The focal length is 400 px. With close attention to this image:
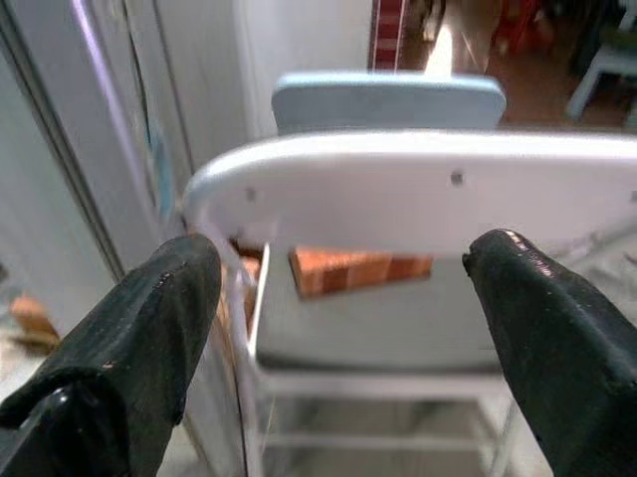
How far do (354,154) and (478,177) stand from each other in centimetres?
8.3

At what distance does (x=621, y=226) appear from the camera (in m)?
0.316

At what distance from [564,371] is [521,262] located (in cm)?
2.3

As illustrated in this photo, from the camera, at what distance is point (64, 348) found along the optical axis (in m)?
0.060

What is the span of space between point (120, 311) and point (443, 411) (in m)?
0.932

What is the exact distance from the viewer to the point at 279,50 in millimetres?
941

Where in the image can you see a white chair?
(418, 189)

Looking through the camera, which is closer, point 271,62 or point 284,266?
point 284,266

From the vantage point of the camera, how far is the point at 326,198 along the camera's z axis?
276mm

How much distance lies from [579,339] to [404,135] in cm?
20.2

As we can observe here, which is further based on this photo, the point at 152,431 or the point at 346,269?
the point at 346,269

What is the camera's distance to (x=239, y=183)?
263 millimetres

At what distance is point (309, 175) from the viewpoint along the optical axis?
256mm

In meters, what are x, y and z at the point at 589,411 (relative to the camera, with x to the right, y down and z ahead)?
(0.042, 0.028, 0.061)

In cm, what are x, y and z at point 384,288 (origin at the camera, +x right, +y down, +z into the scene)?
(9.9, 8.2, 59.3)

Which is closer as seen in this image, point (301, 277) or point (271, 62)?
point (301, 277)

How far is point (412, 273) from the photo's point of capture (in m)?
0.594

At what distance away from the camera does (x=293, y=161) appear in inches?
9.77
